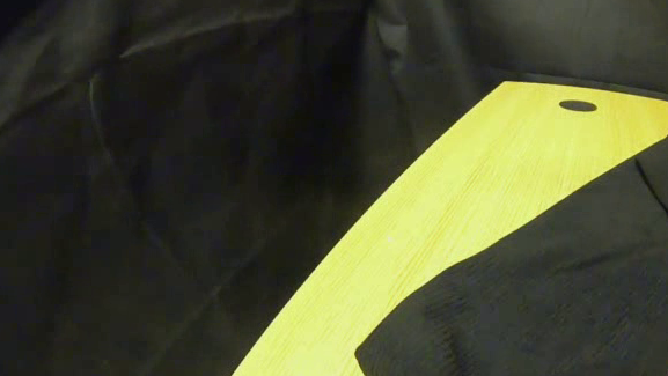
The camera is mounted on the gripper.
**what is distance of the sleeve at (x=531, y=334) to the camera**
about 13.0 cm

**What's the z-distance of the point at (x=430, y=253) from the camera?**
about 20.7 cm

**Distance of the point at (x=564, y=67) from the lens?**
about 63.4 cm

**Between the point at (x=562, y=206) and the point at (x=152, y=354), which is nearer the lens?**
the point at (x=562, y=206)

